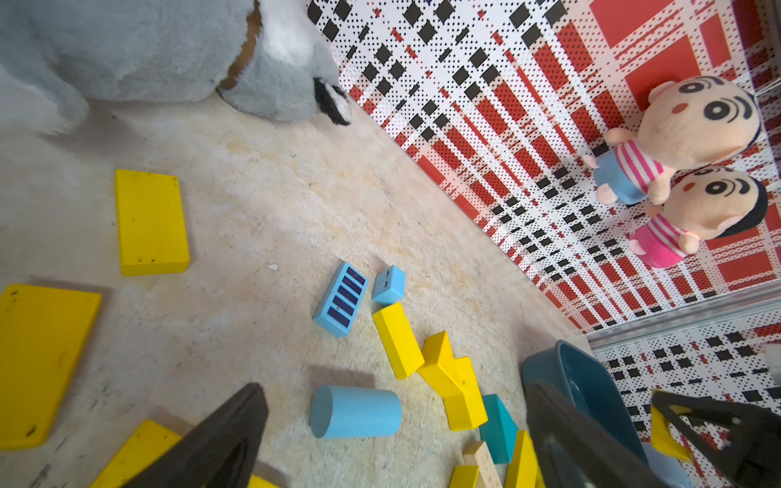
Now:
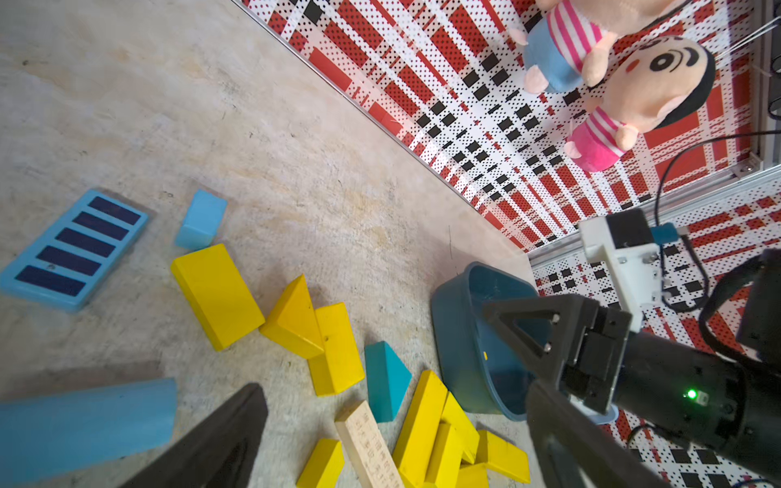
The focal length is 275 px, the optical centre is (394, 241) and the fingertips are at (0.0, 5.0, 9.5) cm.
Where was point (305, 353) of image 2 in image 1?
[445, 392]
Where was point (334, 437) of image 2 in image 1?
[464, 468]
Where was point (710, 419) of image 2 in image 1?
out of view
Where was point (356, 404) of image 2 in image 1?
[477, 444]
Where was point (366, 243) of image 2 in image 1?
[467, 310]
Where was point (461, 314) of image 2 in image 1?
[556, 386]
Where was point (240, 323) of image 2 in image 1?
[413, 360]
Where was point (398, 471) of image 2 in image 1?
out of view
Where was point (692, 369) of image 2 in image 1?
out of view
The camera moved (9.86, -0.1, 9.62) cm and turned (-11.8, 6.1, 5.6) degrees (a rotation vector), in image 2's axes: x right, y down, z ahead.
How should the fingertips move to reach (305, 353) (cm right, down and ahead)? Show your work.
Same point in image 1: (445, 392)
Lens distortion: small
Without the rotation = (445, 392) rotated by (11.8, -6.1, -5.6) degrees = (423, 320)
Shift in x = 423 − 305 = 118 px
Pixels from centre = 423 − 394 = 29 px
Depth = (focal length × move right − pixels from centre × move ahead) ÷ shift = (275 × 9.86 − 29 × 9.62) ÷ 118 = (2711.5 − 278.98) ÷ 118 = 2432.52 ÷ 118 = 20.6 cm
Right of the camera ≈ -6.7 cm
Down from the camera ≈ 7.9 cm
Offset = (right, down, depth) − fingertips = (-6.7, 7.9, 20.6) − (0.0, 5.0, 9.5) = (-6.7, 2.9, 11.1) cm
Would closing now pinch that exact spot? no
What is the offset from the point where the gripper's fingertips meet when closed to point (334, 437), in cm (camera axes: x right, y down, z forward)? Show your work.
Same point in image 1: (464, 468)
Lens distortion: small
Without the rotation = (464, 468) rotated by (11.8, -6.1, -5.6) degrees = (443, 377)
Shift in x = 443 − 334 = 109 px
Pixels from centre = 443 − 394 = 49 px
Depth = (focal length × move right − pixels from centre × move ahead) ÷ shift = (275 × 9.86 − 49 × 9.62) ÷ 109 = (2711.5 − 471.38) ÷ 109 = 2240.12 ÷ 109 = 20.6 cm
Right of the camera ≈ -4.5 cm
Down from the camera ≈ 13.8 cm
Offset = (right, down, depth) − fingertips = (-4.5, 13.8, 20.6) − (0.0, 5.0, 9.5) = (-4.5, 8.8, 11.1) cm
Would closing now pinch that exact spot? no
